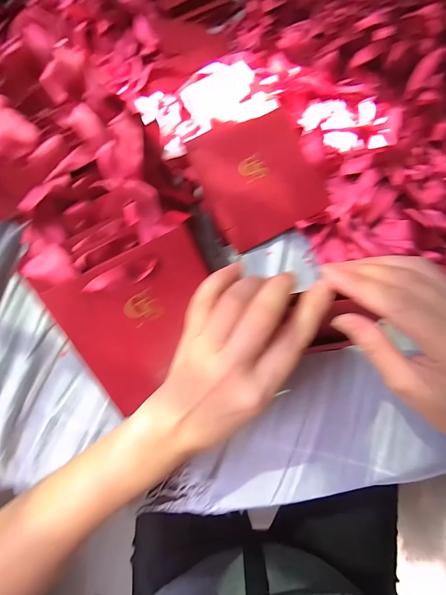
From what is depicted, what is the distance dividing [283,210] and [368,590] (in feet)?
1.626

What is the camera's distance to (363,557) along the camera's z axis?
1.205 ft

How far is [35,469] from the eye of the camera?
25.8cm

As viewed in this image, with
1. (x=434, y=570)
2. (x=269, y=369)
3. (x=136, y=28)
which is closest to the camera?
(x=269, y=369)

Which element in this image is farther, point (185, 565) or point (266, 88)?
point (266, 88)

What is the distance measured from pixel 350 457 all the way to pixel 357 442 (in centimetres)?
1.6

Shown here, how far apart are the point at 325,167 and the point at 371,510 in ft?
1.499

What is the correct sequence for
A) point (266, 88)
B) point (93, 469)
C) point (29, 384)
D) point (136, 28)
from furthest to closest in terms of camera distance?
point (136, 28)
point (266, 88)
point (29, 384)
point (93, 469)

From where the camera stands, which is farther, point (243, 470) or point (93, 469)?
point (243, 470)

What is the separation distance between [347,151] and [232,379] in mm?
354

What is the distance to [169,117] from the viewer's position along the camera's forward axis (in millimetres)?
497

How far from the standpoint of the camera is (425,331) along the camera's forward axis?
0.150m

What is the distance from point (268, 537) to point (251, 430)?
222 millimetres

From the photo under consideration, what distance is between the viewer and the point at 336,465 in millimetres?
261

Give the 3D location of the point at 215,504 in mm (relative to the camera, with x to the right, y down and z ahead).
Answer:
(-7, 183, 249)

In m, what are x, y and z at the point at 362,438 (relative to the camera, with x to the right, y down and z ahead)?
(0.135, 0.136, 0.273)

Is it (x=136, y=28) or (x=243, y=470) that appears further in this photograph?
(x=136, y=28)

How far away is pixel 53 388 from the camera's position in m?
0.292

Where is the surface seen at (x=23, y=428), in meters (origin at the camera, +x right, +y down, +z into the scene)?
(-0.194, 0.128, 0.274)

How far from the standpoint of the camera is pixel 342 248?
32.7 centimetres

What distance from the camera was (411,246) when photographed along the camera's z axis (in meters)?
0.316

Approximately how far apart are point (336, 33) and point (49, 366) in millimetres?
657

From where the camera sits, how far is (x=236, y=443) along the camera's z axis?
0.273 meters
